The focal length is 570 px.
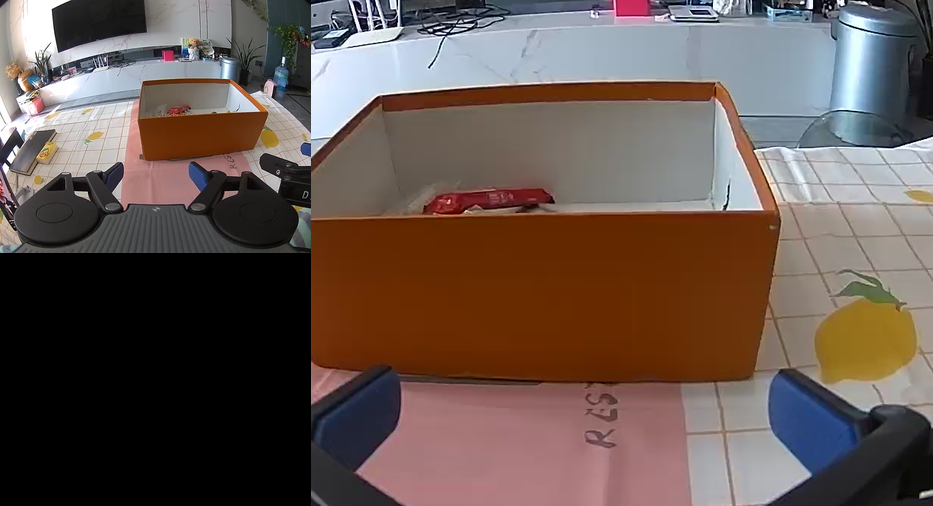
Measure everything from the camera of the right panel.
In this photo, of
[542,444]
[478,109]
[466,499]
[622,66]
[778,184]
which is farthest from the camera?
[622,66]

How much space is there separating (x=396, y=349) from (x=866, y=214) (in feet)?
1.35

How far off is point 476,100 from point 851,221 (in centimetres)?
34.3

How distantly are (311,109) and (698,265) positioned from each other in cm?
184.4

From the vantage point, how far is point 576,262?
29.2cm

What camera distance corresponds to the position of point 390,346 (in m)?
0.33

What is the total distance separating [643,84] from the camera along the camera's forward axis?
451 millimetres

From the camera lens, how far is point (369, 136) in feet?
1.45

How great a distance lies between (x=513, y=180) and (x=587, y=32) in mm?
1281

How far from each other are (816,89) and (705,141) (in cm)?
145.0

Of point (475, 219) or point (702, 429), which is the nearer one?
point (475, 219)

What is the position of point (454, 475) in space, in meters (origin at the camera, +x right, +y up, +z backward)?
(-0.088, -0.120, -0.283)

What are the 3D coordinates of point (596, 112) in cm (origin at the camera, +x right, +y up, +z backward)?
(-2.1, 11.5, -46.2)

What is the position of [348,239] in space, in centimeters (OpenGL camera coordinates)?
(-14.8, 0.7, -28.5)

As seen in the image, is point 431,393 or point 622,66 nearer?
point 431,393

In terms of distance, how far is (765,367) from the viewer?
350 millimetres

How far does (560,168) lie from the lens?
1.609 feet

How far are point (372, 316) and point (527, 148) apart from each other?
0.716ft

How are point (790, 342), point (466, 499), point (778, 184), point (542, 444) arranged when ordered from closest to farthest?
point (466, 499)
point (542, 444)
point (790, 342)
point (778, 184)

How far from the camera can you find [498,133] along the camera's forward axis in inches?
18.58

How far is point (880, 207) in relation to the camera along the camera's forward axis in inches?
19.87

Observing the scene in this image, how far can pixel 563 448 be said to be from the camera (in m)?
0.30

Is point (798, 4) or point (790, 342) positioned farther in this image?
point (798, 4)
